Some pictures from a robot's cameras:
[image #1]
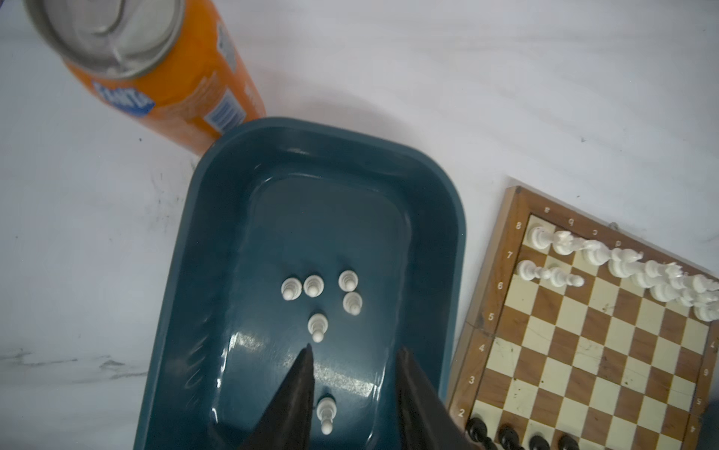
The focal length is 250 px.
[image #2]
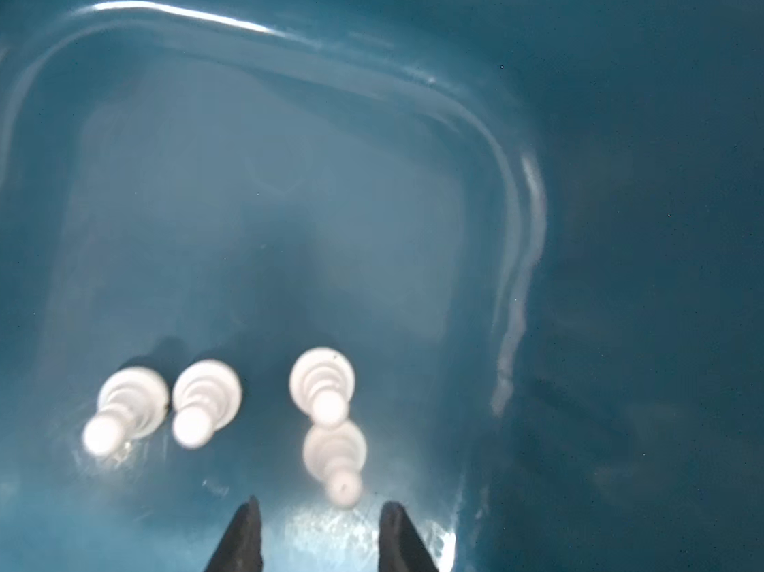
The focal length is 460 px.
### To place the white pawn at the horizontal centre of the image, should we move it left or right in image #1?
left

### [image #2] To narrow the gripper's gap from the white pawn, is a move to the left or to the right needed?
left

